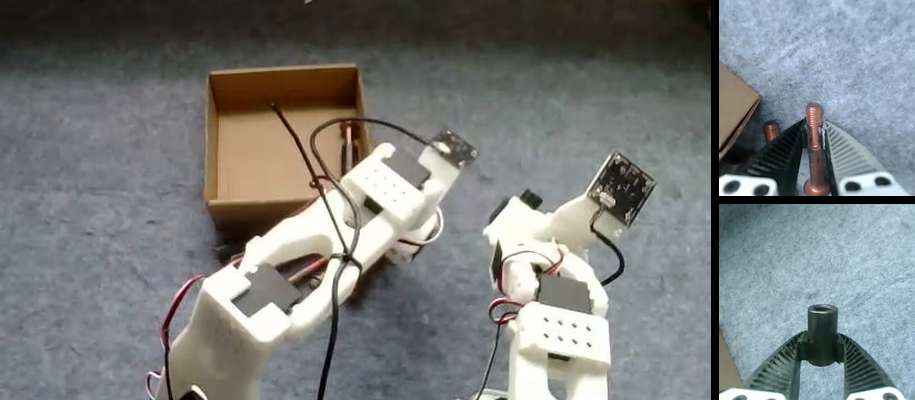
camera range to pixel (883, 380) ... 81 mm
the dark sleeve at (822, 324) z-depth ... 109 mm
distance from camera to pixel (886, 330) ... 169 mm
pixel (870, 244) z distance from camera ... 200 mm
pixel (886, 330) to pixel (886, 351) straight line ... 19 mm
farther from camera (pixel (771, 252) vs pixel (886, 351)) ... pixel (771, 252)
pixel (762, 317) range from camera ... 229 mm
